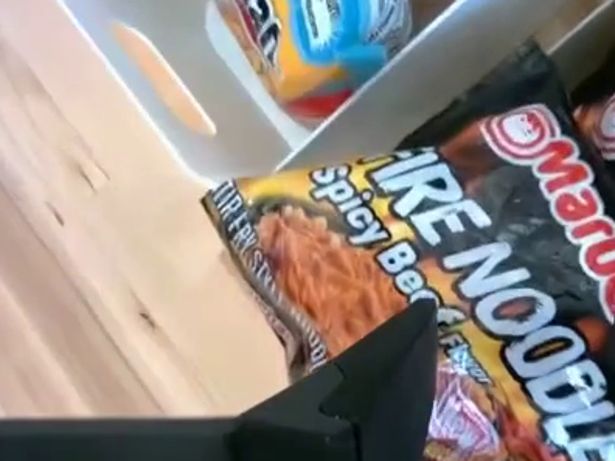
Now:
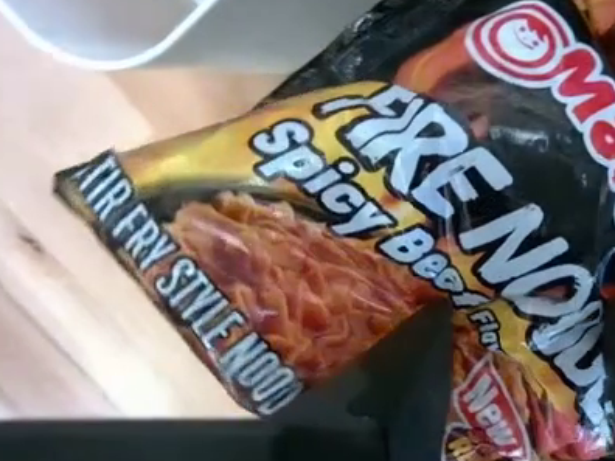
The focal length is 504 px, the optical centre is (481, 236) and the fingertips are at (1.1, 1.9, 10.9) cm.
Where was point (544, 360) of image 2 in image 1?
[516, 381]
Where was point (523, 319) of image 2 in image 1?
[494, 338]
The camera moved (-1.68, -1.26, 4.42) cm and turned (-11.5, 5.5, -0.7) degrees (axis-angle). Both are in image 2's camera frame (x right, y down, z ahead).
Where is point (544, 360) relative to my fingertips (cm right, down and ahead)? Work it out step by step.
In image 1: (516, 381)
Lens distortion: small
With the camera's turn undone = (516, 381) rotated by (11.5, -5.5, 0.7) degrees = (466, 276)
Parallax in y = 276 − 360 = -84 px
Pixels from centre = 276 − 236 = 40 px
Depth = (focal length × move down − pixels from centre × move ahead) / parallax = (504 × (-1.26) − 40 × 4.42) / (-84) = (-635.04 − 176.8) / (-84) = -811.84 / (-84) = 9.7 cm
Right of the camera = (x − centre x) × depth / focal length = (544 − 481) × 9.7 / 504 = 1.2 cm
Down from the camera = (y − centre y) × depth / focal length = (360 − 236) × 9.7 / 504 = 2.4 cm
From the fingertips = (right, down, depth) − fingertips = (1.2, 2.4, 9.7) − (1.1, 1.9, 10.9) = (0.1, 0.5, -1.2) cm
Between the fingers? yes
